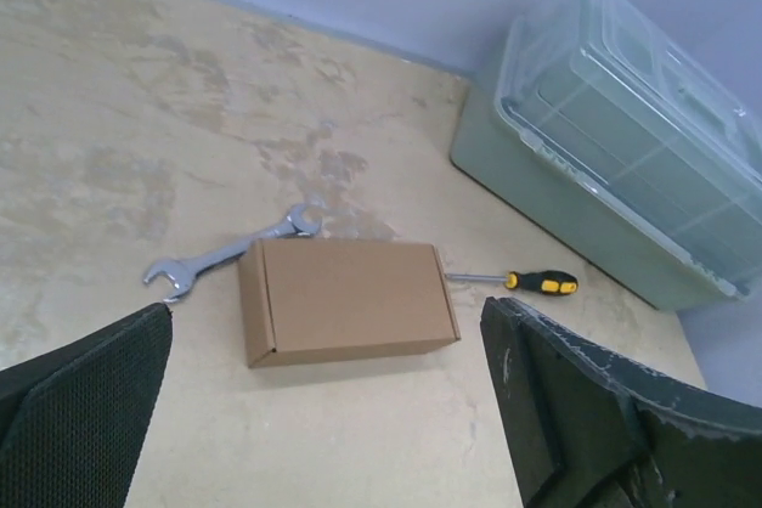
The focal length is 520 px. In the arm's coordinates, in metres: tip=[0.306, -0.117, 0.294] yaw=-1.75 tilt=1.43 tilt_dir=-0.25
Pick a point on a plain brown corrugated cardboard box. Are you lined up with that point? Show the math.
Plain brown corrugated cardboard box: at (345, 300)
Where the gripper would land, going straight down: (156, 452)
Gap right in the picture ≈ 0.116 m
Gap up in the picture ≈ 0.116 m
Picture right, in the arm's axes = (cos(yaw), sin(yaw)) = (cos(-1.75), sin(-1.75)) = (-0.178, -0.984)
Picture up, in the arm's axes = (-sin(yaw), cos(yaw)) = (0.984, -0.178)
Move = gap right × picture right + gap up × picture up = 0.116 × (-0.178, -0.984) + 0.116 × (0.984, -0.178) = (0.093, -0.135) m
Goal = tip + move = (0.306, -0.117) + (0.093, -0.135) = (0.399, -0.252) m
Distance to move = √(0.093² + (-0.135)²) = 0.164 m
Lined up (within 0.02 m)? 0.164 ≥ 0.02, so no
